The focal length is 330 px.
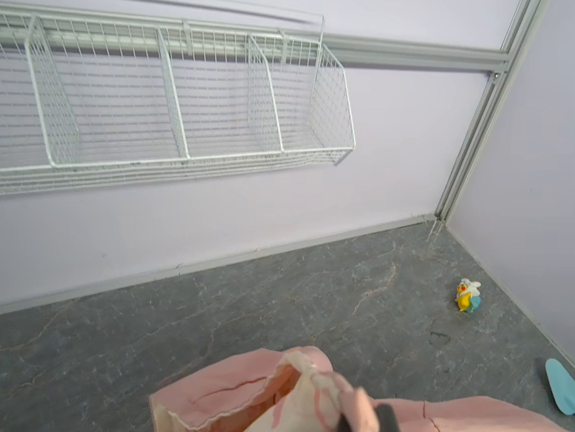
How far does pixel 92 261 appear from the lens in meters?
0.656

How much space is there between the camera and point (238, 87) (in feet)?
1.788

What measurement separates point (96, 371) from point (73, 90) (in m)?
0.360

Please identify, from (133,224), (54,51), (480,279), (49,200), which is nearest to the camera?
(54,51)

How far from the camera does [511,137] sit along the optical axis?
67.2 centimetres

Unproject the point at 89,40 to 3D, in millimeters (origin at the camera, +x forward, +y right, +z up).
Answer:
(447, -216, 183)

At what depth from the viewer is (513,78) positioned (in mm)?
654

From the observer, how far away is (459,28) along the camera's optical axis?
590 millimetres

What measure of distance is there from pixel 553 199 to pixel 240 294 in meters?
0.655

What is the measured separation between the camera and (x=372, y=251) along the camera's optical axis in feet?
2.451

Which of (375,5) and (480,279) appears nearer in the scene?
(375,5)

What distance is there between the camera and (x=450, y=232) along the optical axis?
0.812 m

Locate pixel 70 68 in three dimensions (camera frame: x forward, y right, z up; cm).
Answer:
(48.4, -25.5, 16.5)

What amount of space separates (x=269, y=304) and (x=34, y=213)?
36.9cm

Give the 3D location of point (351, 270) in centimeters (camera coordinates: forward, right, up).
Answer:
(70.0, 14.1, -11.1)

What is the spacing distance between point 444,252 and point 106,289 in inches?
27.62

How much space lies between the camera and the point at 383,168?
2.431ft

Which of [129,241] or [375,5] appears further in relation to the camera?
[129,241]

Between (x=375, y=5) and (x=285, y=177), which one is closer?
(x=375, y=5)

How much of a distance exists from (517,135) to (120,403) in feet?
2.806

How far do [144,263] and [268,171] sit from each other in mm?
283

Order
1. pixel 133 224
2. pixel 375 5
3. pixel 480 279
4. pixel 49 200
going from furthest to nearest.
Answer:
pixel 480 279
pixel 133 224
pixel 49 200
pixel 375 5

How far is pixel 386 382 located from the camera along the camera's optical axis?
51.5 cm
